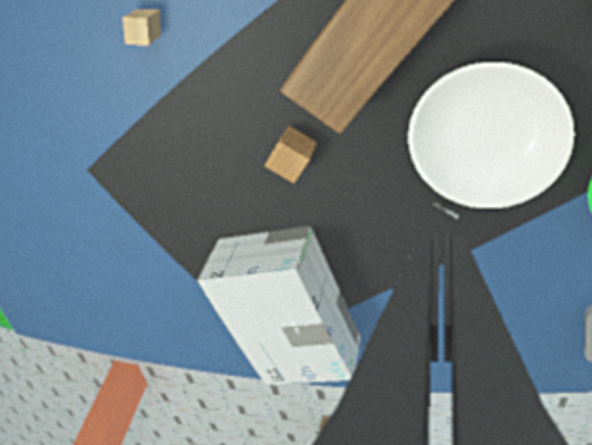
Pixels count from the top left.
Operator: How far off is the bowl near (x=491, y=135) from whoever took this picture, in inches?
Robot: 17.5
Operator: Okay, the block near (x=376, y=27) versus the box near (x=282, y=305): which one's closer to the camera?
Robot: block
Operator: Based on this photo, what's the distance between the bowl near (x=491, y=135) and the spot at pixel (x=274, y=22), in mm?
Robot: 206
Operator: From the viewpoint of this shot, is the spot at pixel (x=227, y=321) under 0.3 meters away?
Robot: no
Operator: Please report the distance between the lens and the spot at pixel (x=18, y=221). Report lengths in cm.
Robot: 68.2
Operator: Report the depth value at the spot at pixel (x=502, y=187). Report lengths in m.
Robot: 0.457
